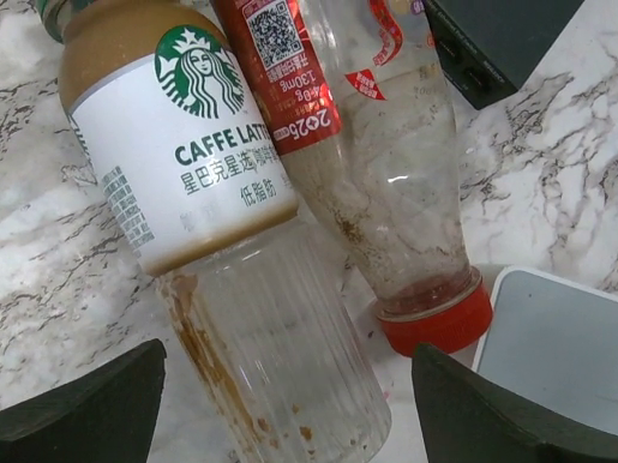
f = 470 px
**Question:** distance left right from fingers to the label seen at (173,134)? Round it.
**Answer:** 3 cm left

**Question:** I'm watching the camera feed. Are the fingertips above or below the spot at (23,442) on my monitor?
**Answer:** above

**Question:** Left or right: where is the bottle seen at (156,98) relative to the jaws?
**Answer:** left

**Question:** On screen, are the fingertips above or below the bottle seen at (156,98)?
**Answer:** below

